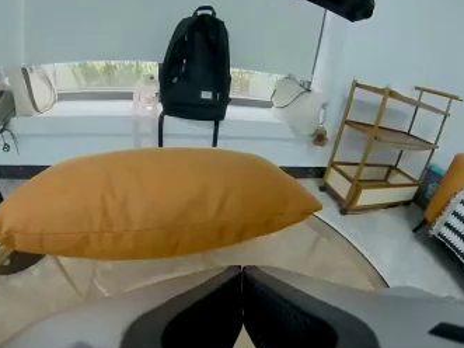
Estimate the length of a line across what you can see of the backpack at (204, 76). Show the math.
True span ≈ 32.2 cm
Endpoints: (158, 75), (230, 77)
Apparent span = √((230 − 158)² + (77 − 75)²) = 72 px
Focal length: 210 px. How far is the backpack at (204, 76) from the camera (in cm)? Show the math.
Distance = focal length × true span / apparent span = 210 × 32.2 / 72 = 93.9 cm
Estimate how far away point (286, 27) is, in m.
1.006
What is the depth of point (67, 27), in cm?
75.5
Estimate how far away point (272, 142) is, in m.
1.129
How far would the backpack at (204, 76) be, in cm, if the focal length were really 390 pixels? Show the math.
Distance = focal length × true span / apparent span = 390 × 32.2 / 72 = 174.4 cm
